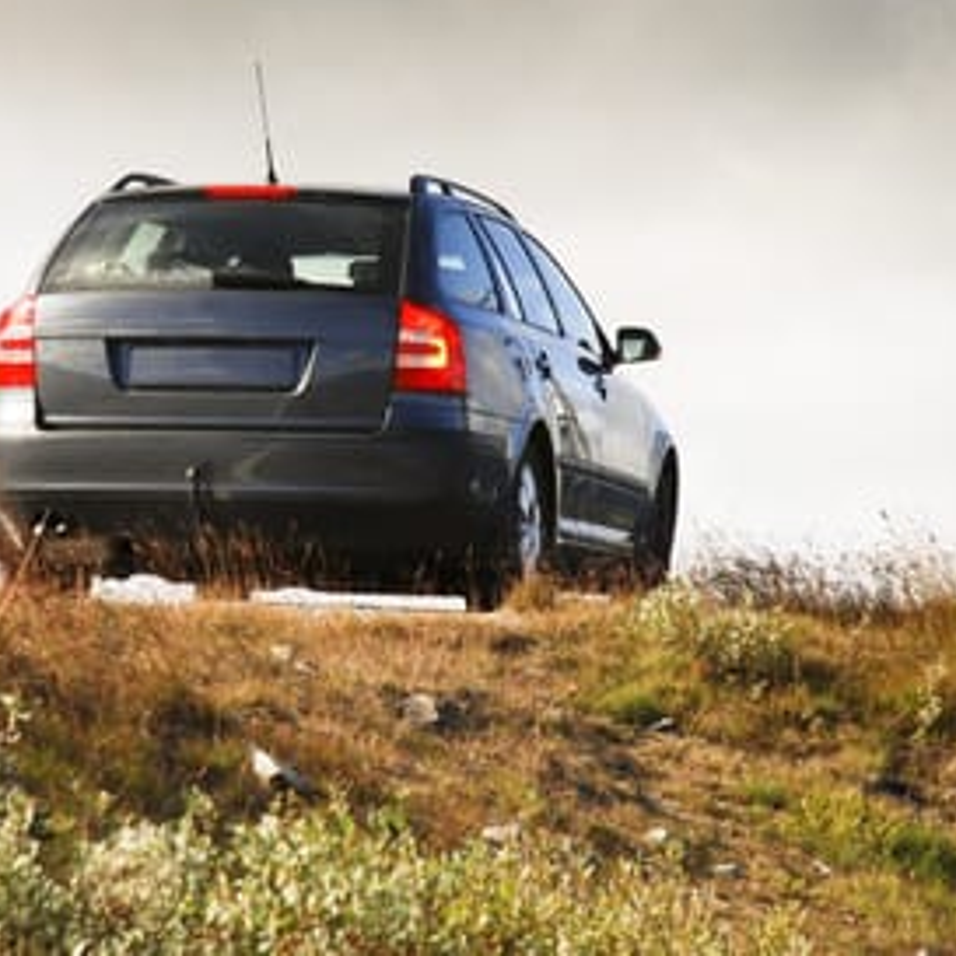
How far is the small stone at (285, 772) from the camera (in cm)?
1748.4
